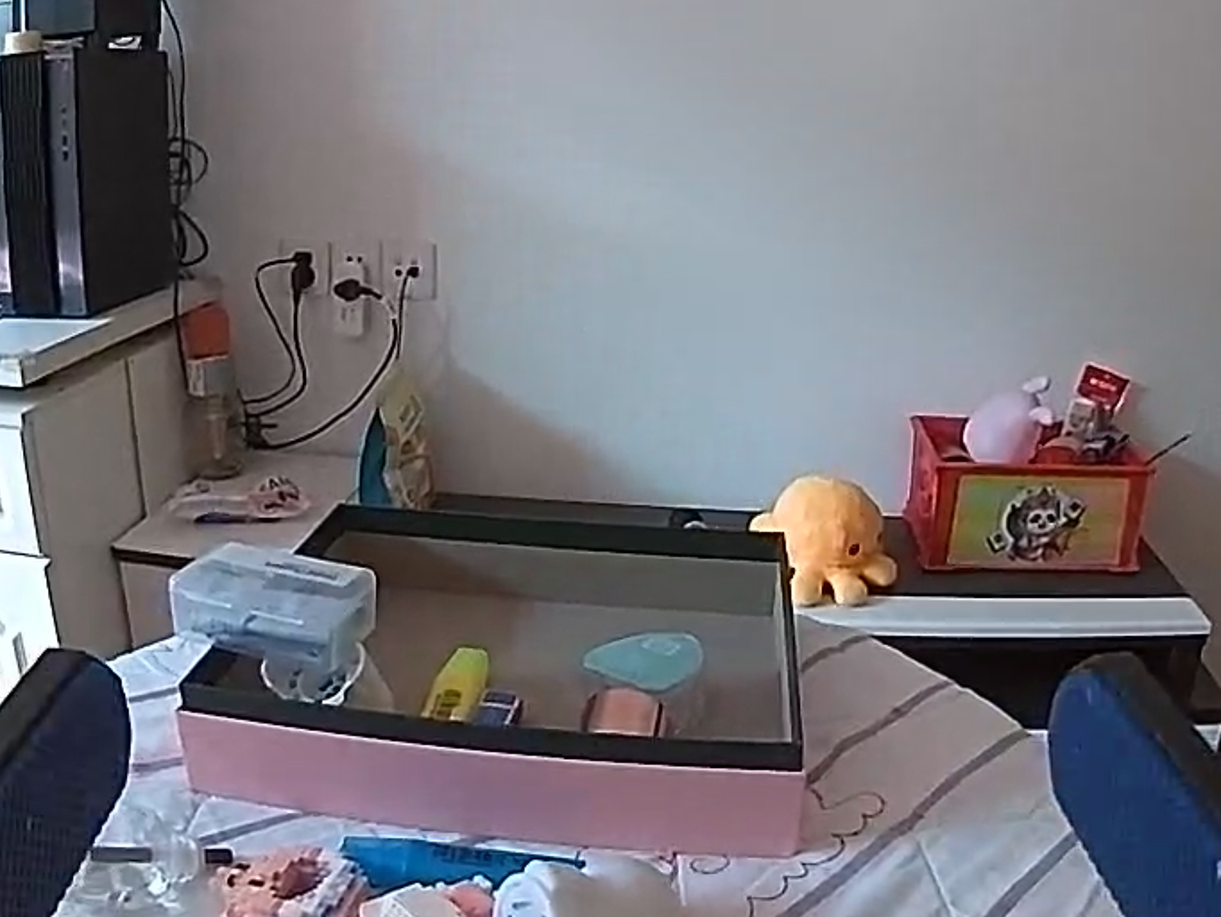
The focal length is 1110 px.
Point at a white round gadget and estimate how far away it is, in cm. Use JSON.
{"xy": [586, 908], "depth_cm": 34.9}
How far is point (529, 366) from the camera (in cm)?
166.0
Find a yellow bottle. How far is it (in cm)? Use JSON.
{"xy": [455, 679], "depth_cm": 54.3}
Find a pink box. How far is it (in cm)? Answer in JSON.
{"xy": [496, 774], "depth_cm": 44.2}
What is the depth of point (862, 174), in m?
1.545
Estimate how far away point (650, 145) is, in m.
1.573
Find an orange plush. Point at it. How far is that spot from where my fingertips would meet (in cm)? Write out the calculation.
Where the fingertips would meet: at (589, 656), depth ≈ 12.9 cm
Orange plush: at (828, 532), depth ≈ 135.7 cm
Ahead = object depth - fingertip depth = 135.7 - 12.9 = 122.8 cm
Right of the fingertips ≈ 31.1 cm
Down from the fingertips ≈ 19.2 cm
Total distance = √(ahead² + right² + down²) = √(122.8² + 31.1² + 19.2²) = 128.1 cm
